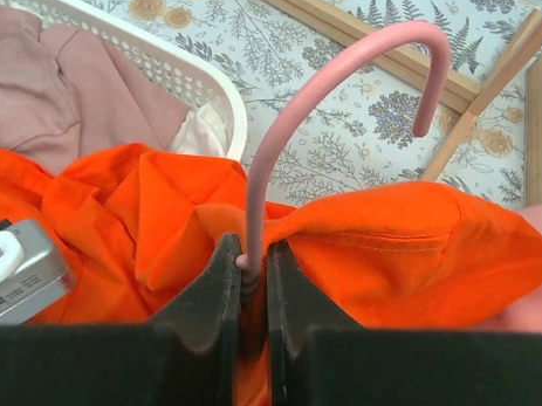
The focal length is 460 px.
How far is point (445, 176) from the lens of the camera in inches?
17.64

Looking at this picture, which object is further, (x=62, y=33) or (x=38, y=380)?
(x=62, y=33)

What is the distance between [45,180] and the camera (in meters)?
0.35

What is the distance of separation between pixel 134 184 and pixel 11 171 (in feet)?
0.31

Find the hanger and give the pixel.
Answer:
[356,45]

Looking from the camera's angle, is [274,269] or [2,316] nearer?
[274,269]

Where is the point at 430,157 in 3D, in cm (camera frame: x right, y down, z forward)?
(15.6, -4.5, 45.4)

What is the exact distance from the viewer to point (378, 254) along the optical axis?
6.39 inches

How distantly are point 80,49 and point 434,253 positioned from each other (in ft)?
1.17

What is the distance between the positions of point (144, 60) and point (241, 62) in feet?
0.36

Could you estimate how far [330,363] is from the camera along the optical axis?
3.3 centimetres

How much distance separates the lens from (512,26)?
19.62 inches

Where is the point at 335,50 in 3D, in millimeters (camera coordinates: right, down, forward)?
(69, -163, 489)

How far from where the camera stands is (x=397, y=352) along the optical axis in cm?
3.3

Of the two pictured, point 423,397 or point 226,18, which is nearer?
point 423,397

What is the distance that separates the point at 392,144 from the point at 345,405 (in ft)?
1.47

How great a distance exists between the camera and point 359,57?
8.8 centimetres

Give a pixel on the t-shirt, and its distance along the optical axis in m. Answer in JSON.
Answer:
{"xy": [400, 241], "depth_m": 0.161}

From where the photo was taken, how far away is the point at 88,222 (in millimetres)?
309
